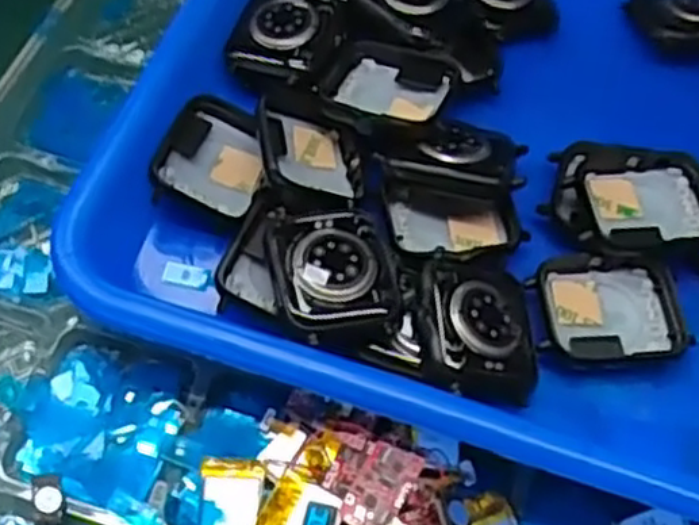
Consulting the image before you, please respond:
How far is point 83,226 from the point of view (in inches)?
10.01

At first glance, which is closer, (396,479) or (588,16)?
(396,479)

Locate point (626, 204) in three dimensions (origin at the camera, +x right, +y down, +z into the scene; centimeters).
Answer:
(9.0, -1.9, 29.4)

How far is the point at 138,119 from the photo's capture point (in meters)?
0.28

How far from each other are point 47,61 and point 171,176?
0.09m

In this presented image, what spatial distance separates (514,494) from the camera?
0.848 feet

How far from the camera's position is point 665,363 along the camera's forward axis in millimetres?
279

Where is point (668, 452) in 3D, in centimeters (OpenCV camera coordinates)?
(9.3, 5.6, 26.6)

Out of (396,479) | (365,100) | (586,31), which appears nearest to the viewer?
(396,479)

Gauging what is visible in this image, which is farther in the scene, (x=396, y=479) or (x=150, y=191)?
(x=150, y=191)

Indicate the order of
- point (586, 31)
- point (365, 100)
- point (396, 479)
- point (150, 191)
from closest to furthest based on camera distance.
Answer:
point (396, 479), point (150, 191), point (365, 100), point (586, 31)

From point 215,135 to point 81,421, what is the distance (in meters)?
0.10

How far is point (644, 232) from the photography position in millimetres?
286

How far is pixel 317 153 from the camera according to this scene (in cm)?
30.0

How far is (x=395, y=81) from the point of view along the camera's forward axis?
0.31m

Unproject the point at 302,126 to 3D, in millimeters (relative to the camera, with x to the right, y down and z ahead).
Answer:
(-16, -46, 301)

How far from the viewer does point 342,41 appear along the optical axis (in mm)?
311

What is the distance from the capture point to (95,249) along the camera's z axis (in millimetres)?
255

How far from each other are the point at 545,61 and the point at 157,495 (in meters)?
0.21

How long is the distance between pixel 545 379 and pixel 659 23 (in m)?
0.16

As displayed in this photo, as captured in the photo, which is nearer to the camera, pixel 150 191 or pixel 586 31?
pixel 150 191

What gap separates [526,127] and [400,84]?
0.05 metres
